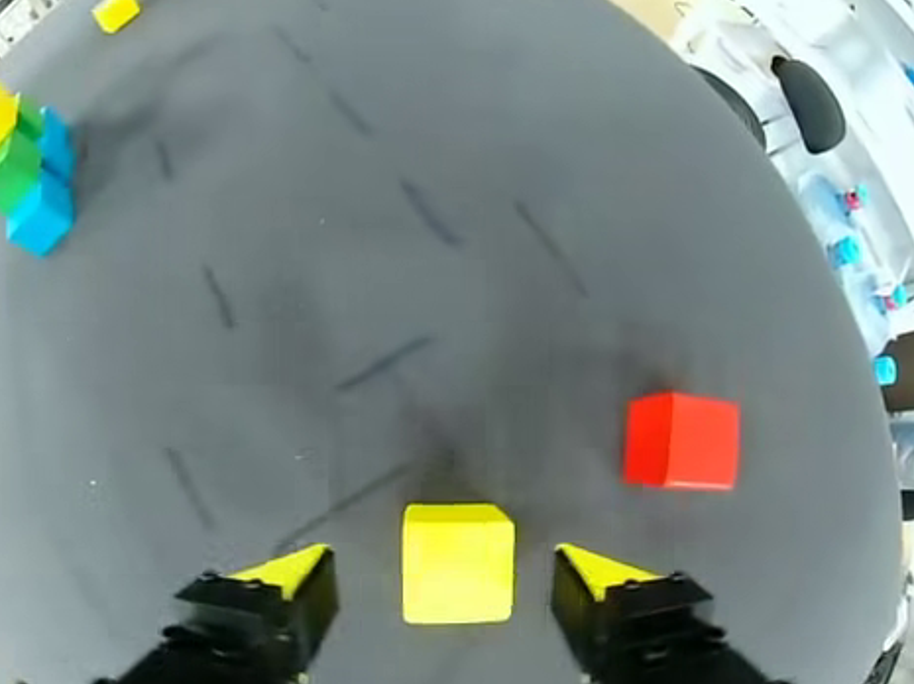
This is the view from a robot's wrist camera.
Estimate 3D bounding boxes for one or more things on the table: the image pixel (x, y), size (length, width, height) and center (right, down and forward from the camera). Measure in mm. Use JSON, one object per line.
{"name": "red cube", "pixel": [679, 441], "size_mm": [35, 30, 29], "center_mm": [77, 33, 127]}

